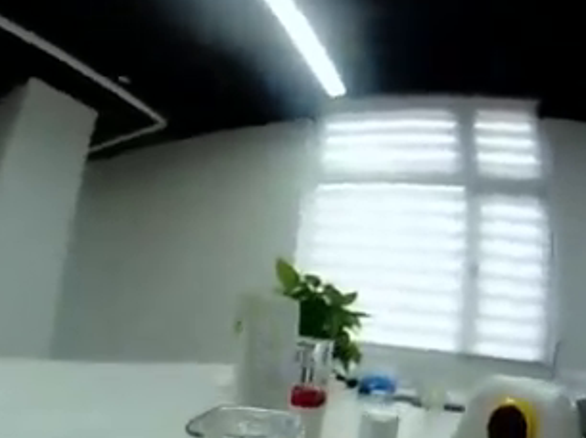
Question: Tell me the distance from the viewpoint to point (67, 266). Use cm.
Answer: ~366.7 centimetres

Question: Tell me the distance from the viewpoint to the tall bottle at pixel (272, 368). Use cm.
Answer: ~20.3 centimetres

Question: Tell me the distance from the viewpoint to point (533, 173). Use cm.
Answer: ~247.3 centimetres

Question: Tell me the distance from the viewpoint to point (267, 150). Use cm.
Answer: ~323.5 centimetres

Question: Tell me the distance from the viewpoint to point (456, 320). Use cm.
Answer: ~236.3 centimetres

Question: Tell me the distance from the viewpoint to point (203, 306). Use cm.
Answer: ~297.0 centimetres

